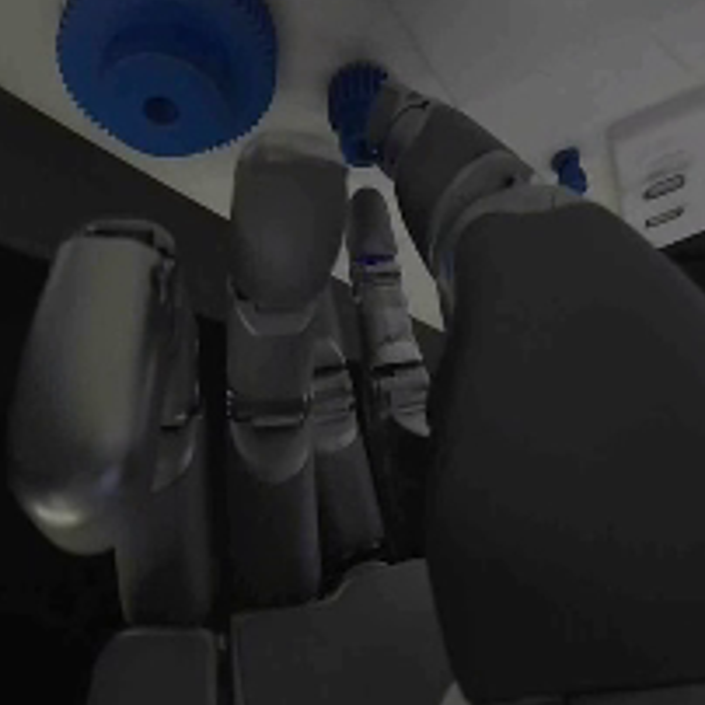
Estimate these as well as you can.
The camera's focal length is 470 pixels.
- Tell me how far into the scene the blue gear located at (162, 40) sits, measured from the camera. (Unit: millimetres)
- Roughly 101 millimetres.
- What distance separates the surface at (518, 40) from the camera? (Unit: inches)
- It's 4.4 inches away.
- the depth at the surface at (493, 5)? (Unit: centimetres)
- I'd estimate 10.3 centimetres.
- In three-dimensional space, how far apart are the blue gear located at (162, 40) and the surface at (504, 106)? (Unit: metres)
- approx 0.117 metres
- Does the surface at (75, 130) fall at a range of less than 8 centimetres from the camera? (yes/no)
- No.
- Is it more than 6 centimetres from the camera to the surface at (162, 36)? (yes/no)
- Yes.
